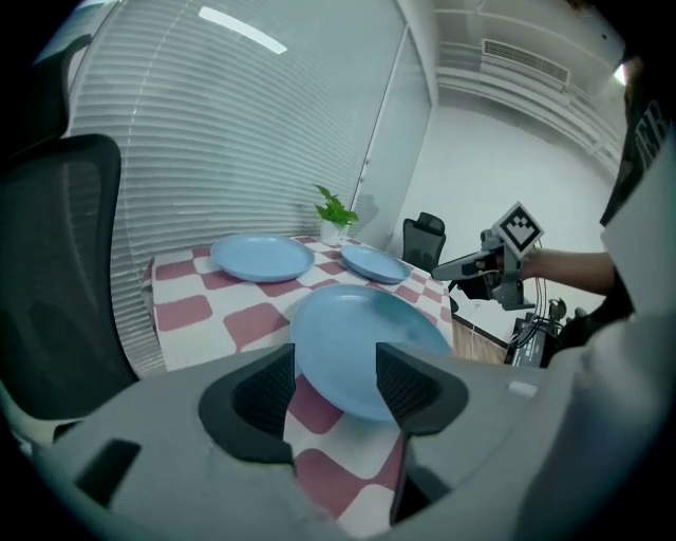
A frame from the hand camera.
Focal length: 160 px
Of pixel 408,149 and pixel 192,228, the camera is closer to pixel 192,228.
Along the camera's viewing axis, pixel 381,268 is 54.1 centimetres out.
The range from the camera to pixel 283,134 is 41.2 centimetres.
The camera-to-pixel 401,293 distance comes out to 42.9 centimetres.
